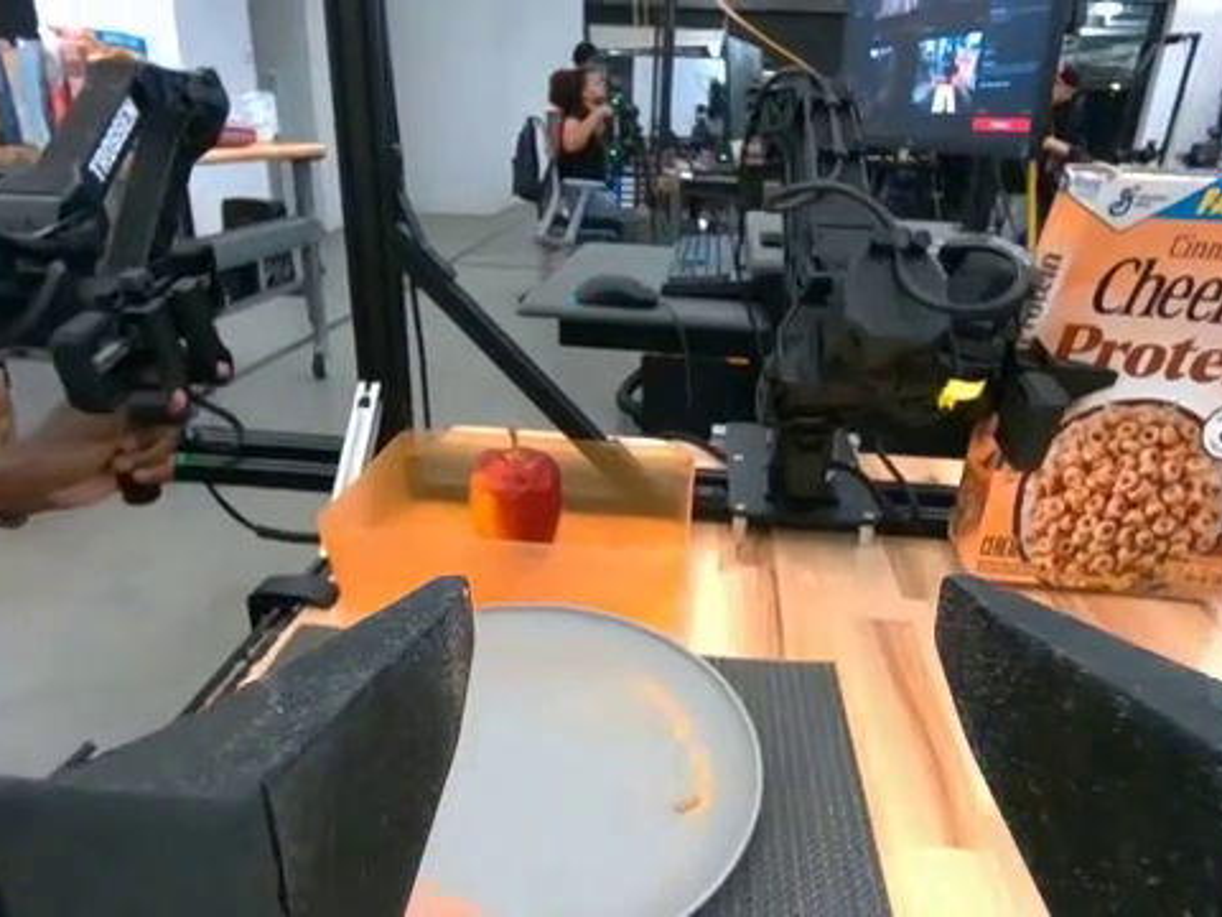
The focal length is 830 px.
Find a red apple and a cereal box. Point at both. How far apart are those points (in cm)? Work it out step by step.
Red apple: at (518, 492), depth ≈ 60.1 cm
Cereal box: at (1213, 271), depth ≈ 54.7 cm
Offset in the image plane ≈ 49.7 cm
Depth offset = 60.1 - 54.7 = 5.4 cm
Distance = √(offset in the image plane² + depth offset²) = √(49.7² + 5.4²) = 50.0 cm
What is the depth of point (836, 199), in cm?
55.4
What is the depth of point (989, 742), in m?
0.094
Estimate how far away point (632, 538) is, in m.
0.681
